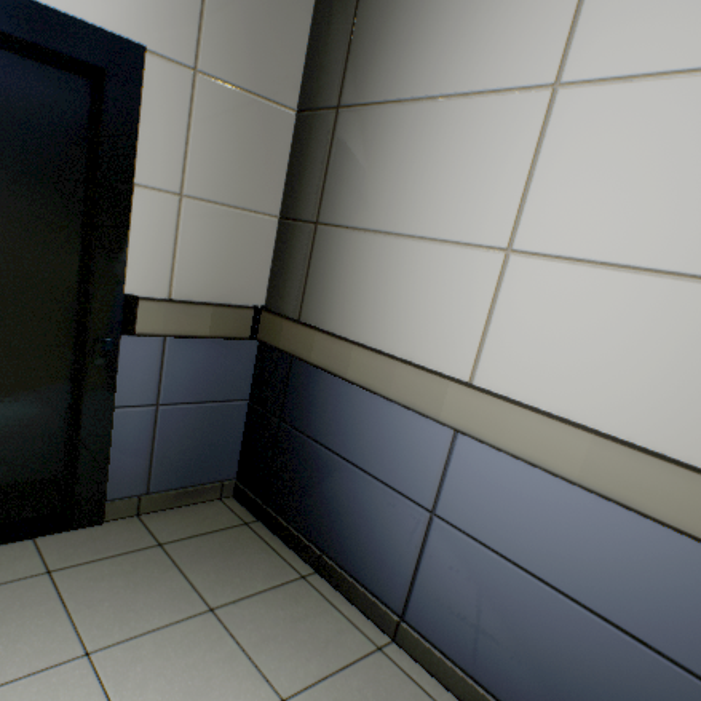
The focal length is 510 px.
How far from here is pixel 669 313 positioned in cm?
149

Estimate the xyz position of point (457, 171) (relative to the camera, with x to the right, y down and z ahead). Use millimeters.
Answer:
(372, -635, 1956)

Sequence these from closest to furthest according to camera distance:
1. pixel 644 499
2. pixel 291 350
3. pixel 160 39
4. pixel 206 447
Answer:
1. pixel 644 499
2. pixel 160 39
3. pixel 291 350
4. pixel 206 447

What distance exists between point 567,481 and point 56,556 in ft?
6.79

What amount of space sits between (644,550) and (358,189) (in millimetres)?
1694

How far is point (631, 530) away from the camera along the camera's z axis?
4.98 feet

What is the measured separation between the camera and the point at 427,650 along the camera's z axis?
1.96m

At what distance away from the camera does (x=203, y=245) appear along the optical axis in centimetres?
242

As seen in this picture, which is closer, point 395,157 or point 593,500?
point 593,500

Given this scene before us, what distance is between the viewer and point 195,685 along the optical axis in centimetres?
162

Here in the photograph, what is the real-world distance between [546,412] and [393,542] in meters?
0.87

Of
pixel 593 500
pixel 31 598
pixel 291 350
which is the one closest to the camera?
pixel 593 500

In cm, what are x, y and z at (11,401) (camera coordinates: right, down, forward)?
(-148, 22, 208)

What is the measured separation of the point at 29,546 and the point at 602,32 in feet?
9.28

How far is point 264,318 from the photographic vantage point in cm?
268

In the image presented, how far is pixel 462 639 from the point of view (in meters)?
1.87

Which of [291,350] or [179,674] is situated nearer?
[179,674]

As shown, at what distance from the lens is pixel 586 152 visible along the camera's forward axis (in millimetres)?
1652

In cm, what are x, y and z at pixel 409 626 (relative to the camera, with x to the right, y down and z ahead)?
(24, 114, 204)

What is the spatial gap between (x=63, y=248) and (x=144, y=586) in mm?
1479

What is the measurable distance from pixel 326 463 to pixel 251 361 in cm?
76

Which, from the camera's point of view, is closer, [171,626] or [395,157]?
[171,626]

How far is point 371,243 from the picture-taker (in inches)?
88.0
